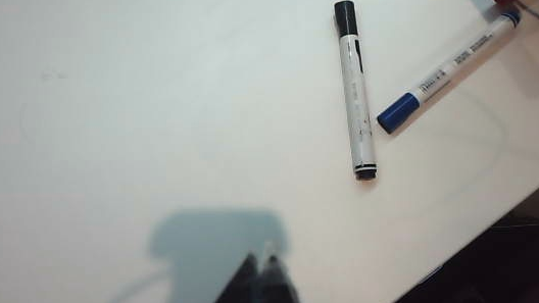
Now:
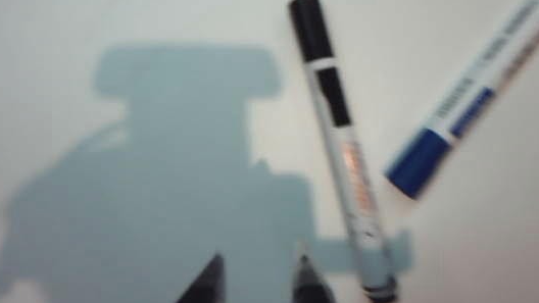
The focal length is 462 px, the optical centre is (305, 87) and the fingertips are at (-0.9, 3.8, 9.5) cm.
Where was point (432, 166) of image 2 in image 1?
[407, 116]
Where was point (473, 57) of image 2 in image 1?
[447, 60]
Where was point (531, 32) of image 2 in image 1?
[485, 51]
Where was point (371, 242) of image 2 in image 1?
[364, 137]
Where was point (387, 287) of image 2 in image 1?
[371, 165]
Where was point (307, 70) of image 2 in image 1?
[341, 41]
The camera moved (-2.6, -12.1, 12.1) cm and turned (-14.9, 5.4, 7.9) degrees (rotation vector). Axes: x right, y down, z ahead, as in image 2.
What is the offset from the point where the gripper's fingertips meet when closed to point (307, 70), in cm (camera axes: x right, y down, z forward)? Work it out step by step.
Match in image 1: (341, 41)
Lens distortion: small
Without the rotation = (341, 41) rotated by (14.9, -5.4, -7.9) degrees = (282, -88)
Shift in y = -88 − 70 = -158 px
Pixels from centre = -88 − 87 = -175 px
Depth = (focal length × move down − pixels from centre × move ahead) ÷ shift = (462 × (-12.1) − (-175) × 12.1) ÷ (-158) = (-5590.2 − (-2117.5)) ÷ (-158) = -3472.7 ÷ (-158) = 22.0 cm
Right of the camera = (x − centre x) × depth ÷ focal length = (307 − 305) × 22.0 ÷ 462 = 0.1 cm
Down from the camera = (y − centre y) × depth ÷ focal length = (70 − 87) × 22.0 ÷ 462 = -0.8 cm
From the fingertips = (right, down, depth) − fingertips = (0.1, -0.8, 22.0) − (-0.9, 3.8, 9.5) = (1.0, -4.6, 12.5) cm
If I closed now, would that point be between the fingertips? no
